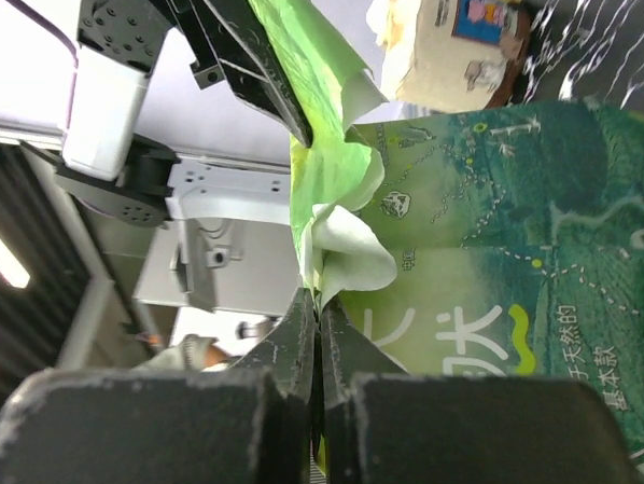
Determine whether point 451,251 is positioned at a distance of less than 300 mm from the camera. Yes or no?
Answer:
yes
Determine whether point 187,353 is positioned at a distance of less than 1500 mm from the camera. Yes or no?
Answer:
yes
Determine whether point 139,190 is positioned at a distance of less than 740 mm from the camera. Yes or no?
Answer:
yes
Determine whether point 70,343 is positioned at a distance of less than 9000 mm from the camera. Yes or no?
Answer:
yes
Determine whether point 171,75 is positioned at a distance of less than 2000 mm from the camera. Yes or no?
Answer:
yes
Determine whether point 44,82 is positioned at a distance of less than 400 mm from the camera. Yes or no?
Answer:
no
